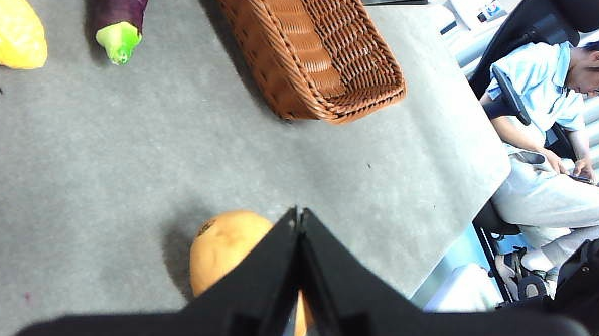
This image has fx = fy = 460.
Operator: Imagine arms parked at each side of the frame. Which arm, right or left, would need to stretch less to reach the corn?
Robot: left
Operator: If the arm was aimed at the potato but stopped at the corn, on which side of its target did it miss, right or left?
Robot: left
